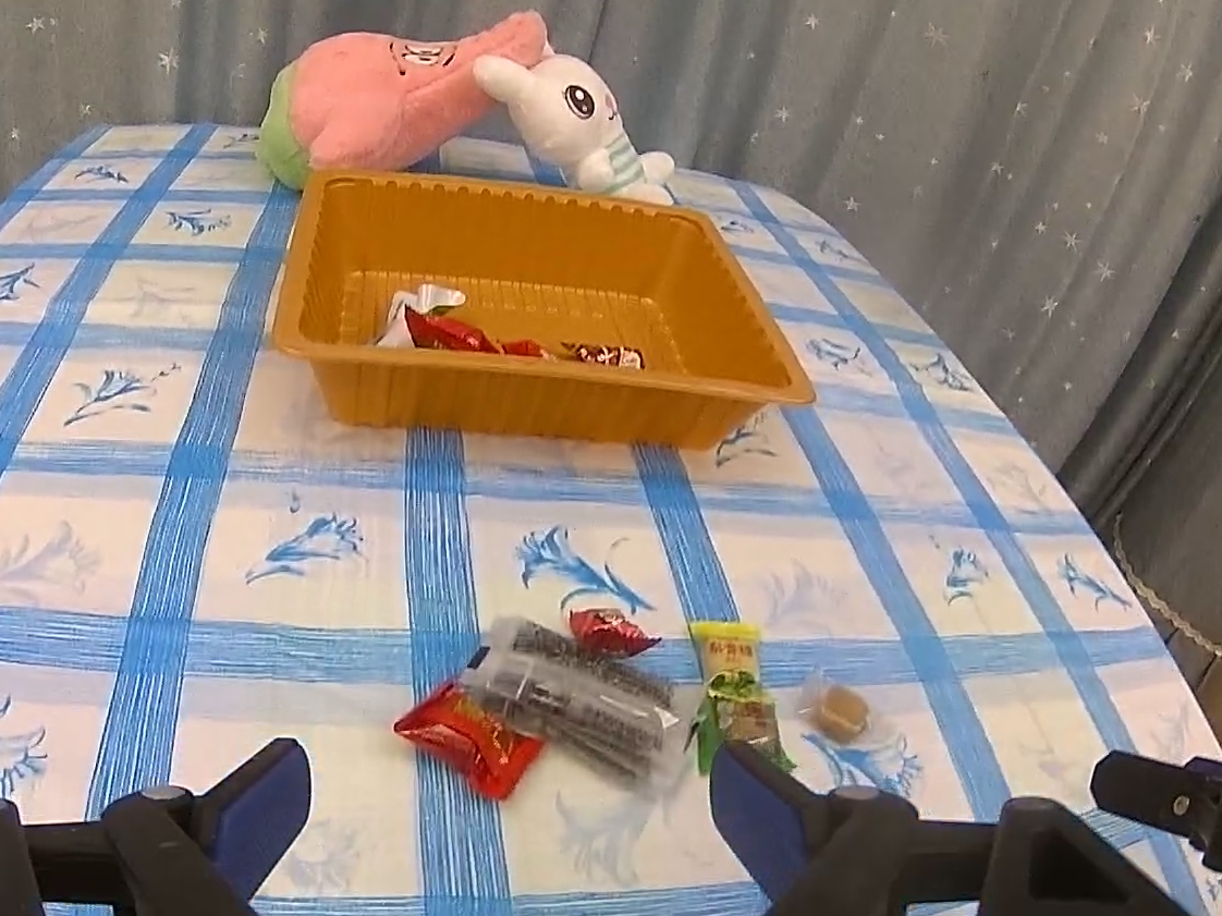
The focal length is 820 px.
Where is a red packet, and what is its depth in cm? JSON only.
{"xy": [469, 739], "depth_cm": 27.5}
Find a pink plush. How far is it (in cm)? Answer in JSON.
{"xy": [382, 107], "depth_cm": 53.4}
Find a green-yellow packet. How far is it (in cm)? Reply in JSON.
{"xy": [736, 700], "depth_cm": 31.1}
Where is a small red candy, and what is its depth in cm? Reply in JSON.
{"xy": [613, 632], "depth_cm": 31.3}
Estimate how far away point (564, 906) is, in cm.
25.2
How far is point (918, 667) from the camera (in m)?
0.357
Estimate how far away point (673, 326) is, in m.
0.518
